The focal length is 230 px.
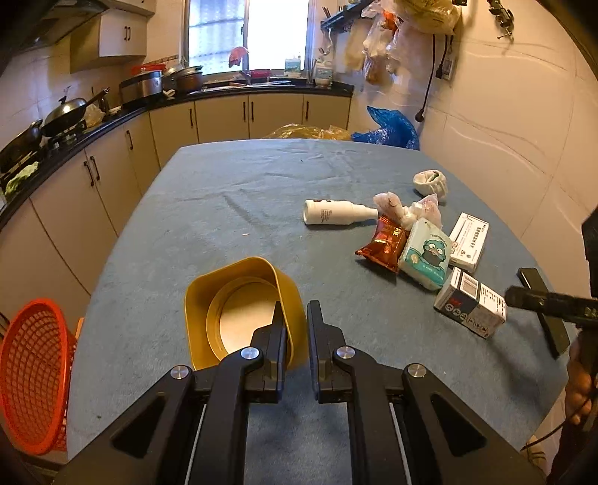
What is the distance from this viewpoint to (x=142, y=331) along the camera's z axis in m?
0.161

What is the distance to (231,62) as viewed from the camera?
4.098 feet

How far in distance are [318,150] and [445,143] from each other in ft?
1.705

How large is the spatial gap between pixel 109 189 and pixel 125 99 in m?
0.803

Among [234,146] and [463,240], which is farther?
[234,146]

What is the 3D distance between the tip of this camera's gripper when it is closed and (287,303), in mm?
28

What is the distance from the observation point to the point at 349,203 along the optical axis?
0.278 metres

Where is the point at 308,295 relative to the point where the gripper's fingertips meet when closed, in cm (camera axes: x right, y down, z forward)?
(1.1, 0.9, 7.8)

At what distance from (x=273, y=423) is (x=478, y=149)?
79.6cm

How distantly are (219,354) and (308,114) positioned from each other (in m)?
1.627

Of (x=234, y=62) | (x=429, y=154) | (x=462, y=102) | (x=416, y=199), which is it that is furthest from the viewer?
(x=234, y=62)

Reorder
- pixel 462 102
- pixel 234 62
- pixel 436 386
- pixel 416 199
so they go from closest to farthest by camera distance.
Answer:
pixel 436 386 < pixel 416 199 < pixel 462 102 < pixel 234 62

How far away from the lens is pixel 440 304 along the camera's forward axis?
0.194 meters

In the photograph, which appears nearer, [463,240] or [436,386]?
[436,386]

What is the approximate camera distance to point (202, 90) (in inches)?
53.24

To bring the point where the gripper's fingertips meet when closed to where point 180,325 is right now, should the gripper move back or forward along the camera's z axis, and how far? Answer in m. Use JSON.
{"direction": "forward", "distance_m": 0.042}

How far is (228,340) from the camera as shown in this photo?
12.8cm

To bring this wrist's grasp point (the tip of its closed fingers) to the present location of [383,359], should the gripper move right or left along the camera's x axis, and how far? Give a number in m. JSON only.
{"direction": "right", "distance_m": 0.071}

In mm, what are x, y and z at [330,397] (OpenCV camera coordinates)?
(11, 49, 64)

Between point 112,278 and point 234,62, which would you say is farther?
point 234,62

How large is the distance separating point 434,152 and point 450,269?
26.75 inches

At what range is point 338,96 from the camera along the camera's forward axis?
52.95 inches

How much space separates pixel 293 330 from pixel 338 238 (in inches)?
7.36

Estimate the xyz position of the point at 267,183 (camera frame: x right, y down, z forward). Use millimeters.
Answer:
(-48, -105, 360)

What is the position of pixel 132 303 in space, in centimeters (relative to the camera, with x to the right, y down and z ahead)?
(-16.2, 5.4, 17.9)

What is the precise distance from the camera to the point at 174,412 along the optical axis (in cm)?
4.6

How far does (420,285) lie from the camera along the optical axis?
0.729 ft
